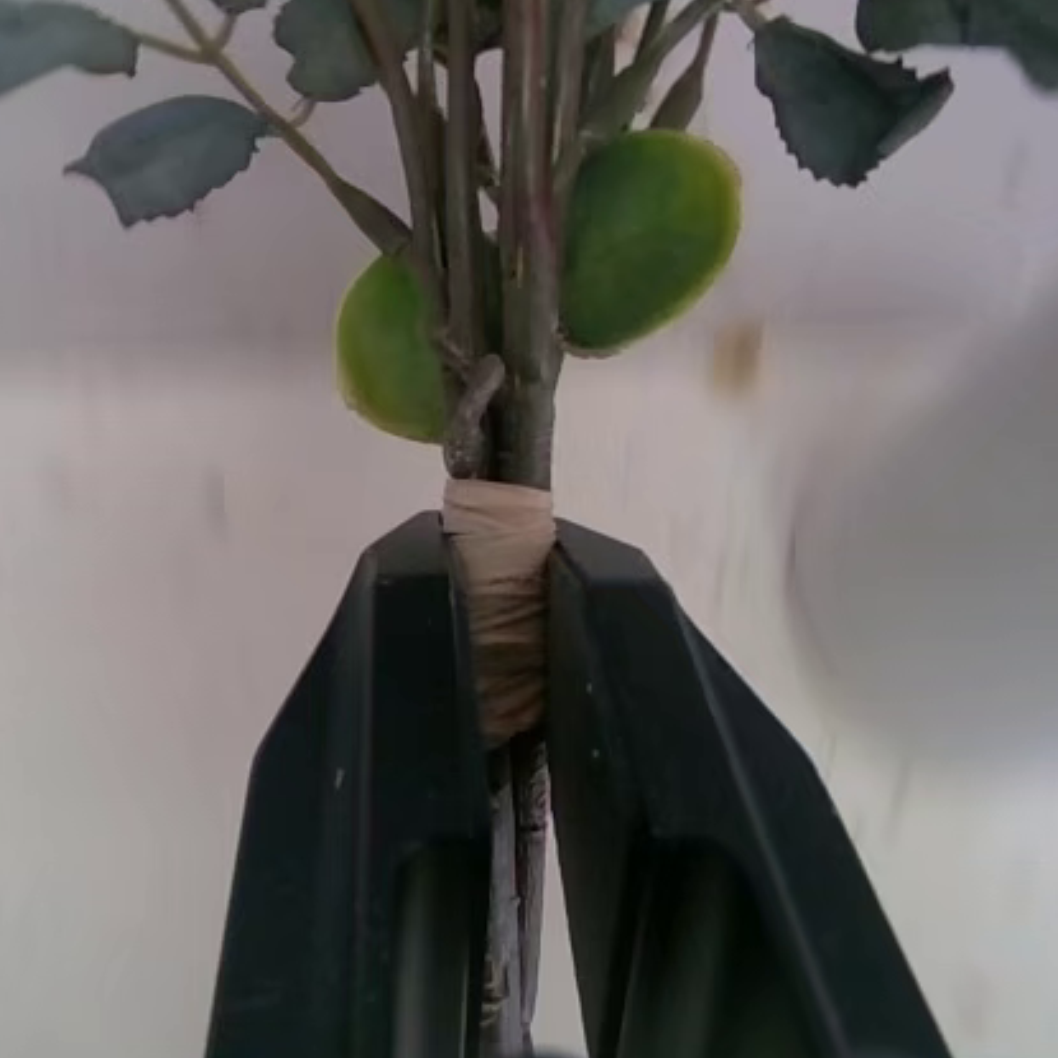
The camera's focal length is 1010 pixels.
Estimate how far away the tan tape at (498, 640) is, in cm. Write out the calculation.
Physical size ≈ 2.4 cm
Edges: (498, 483), (498, 745)
Size in the image = 745 − 483 = 262 px
Distance from the camera = focal length × physical size ÷ size in the image = 1010 × 2.4 ÷ 262 = 9.3 cm
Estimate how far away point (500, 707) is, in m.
0.089
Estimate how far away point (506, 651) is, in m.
0.089
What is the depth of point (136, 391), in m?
0.212
